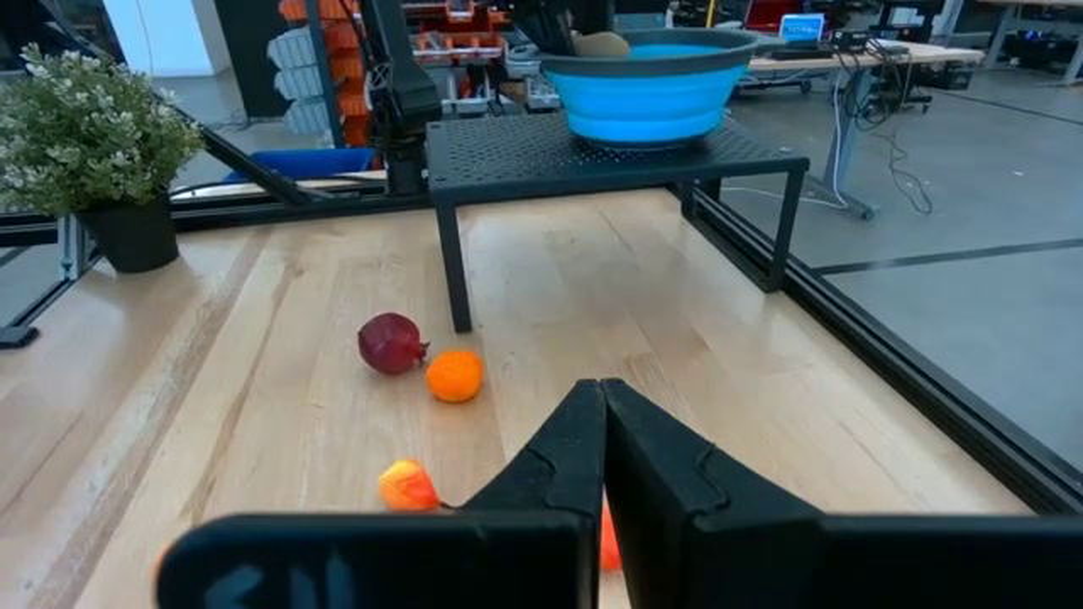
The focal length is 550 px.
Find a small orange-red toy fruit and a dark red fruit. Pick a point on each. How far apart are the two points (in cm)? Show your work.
Small orange-red toy fruit: pixel (457, 369), depth ≈ 40.5 cm
Dark red fruit: pixel (393, 347), depth ≈ 42.3 cm
Gap across the image ≈ 5.5 cm
Depth gap = 42.3 − 40.5 = 1.8 cm
Straight-line distance = √(gap across the image² + depth gap²) = √(5.5² + 1.8²) = 5.8 cm
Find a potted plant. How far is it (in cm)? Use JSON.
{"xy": [98, 142], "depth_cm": 50.3}
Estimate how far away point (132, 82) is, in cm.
54.8
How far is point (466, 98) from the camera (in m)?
2.21
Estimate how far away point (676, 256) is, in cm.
61.1
